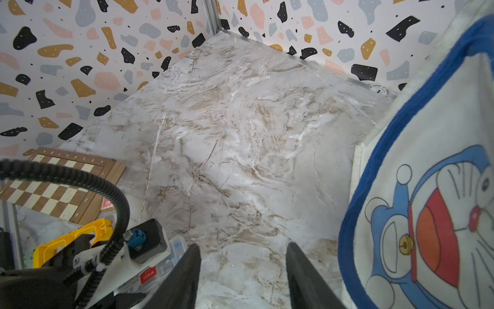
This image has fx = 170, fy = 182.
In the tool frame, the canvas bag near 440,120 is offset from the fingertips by 15.2 centimetres right, 4.9 centimetres up and 6.9 centimetres forward.
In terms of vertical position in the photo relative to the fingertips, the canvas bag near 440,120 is further up.
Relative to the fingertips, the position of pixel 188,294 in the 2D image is lower.
